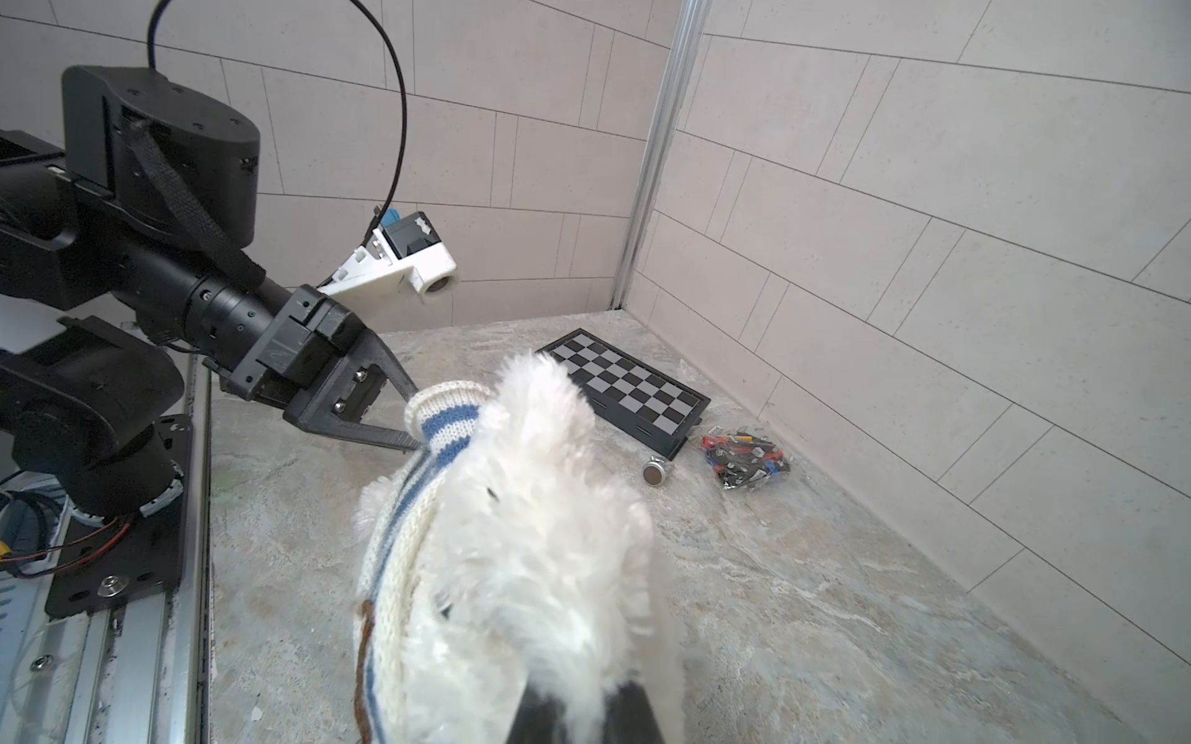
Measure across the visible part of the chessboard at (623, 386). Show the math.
Physical size: about 24.6 cm
Edge pixels: (552, 342), (690, 429)
Size in the image = sqrt((690 - 552)^2 + (429 - 342)^2) = 163 px
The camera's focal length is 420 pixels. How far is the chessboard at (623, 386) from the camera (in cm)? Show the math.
Depth = focal length * physical size / size in the image = 420 * 24.6 / 163 = 63.4 cm
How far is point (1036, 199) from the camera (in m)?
0.43
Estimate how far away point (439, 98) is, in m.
0.60
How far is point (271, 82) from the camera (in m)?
0.50
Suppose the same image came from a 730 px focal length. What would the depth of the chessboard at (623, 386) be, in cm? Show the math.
Depth = focal length * physical size / size in the image = 730 * 24.6 / 163 = 110.2 cm
